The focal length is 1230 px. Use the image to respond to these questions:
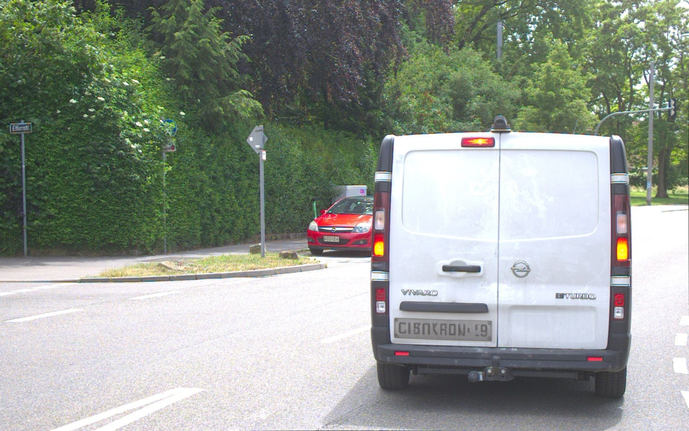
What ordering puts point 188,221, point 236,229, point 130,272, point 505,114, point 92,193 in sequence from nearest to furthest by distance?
point 130,272 < point 92,193 < point 188,221 < point 236,229 < point 505,114

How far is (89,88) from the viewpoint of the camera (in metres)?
26.6

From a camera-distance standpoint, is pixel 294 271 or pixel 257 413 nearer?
pixel 257 413

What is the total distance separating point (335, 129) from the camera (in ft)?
141

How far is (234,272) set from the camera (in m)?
22.6

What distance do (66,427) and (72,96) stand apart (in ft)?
64.0

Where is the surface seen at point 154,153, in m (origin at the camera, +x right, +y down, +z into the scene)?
(-4.14, -1.26, 27.16)

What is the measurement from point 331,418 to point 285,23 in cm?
2508

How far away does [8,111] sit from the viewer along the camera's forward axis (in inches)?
1019

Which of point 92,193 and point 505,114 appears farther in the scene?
point 505,114

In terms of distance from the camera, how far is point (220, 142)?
3030 cm

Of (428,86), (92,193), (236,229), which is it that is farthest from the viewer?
(428,86)

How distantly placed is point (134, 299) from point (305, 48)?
50.4 ft

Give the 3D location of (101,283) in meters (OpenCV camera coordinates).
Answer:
(-4.12, 1.23, 20.99)

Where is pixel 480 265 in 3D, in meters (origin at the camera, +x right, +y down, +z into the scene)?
(0.94, 0.37, 8.36)

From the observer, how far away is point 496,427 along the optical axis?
8054mm

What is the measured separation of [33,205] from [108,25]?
5122mm

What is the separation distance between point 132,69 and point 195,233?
406 cm

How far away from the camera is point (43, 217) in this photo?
26066 mm

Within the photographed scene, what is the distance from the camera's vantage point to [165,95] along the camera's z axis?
93.8ft

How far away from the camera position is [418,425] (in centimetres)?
822

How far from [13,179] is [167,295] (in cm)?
839

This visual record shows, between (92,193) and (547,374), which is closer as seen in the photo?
(547,374)
